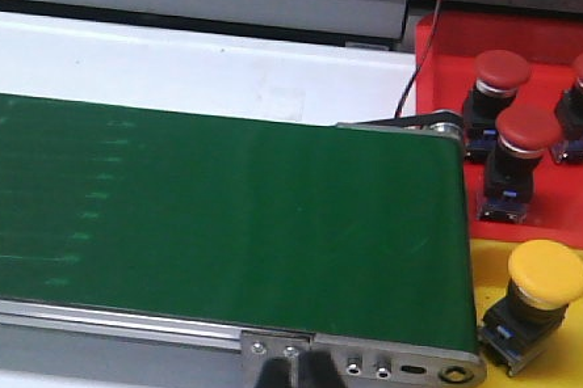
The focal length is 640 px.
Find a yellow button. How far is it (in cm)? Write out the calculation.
Position in the image: (545, 268)
Edges: (522, 245), (575, 298)
Apparent size = sqrt((575 - 522)**2 + (298 - 245)**2) = 75 px
True size ~ 3.5 cm
Depth = focal length * true size / apparent size = 640 * 3.5 / 75 = 29.9 cm
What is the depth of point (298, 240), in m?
0.334
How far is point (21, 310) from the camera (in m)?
0.308
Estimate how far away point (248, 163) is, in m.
0.370
